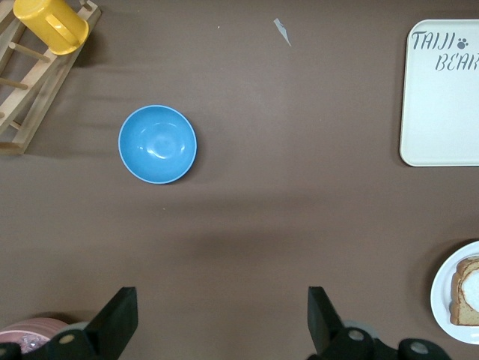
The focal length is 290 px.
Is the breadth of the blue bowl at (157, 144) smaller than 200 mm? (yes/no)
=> yes
